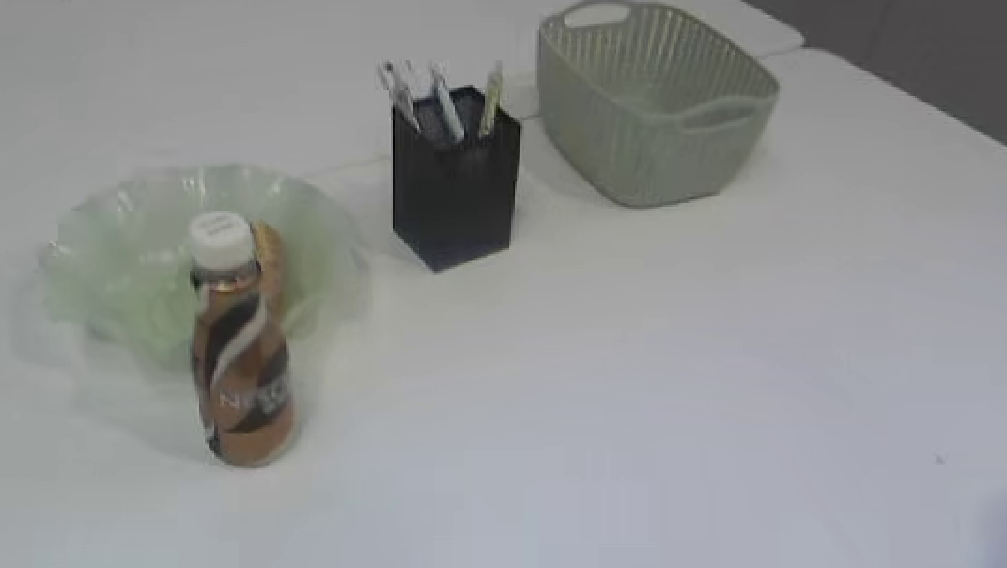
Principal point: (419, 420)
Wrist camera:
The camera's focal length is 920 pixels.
Relative to the camera, where is the coffee bottle? Axes are x right, y down, z forward; units are inches. (-3.9, -1.5, 20.3)
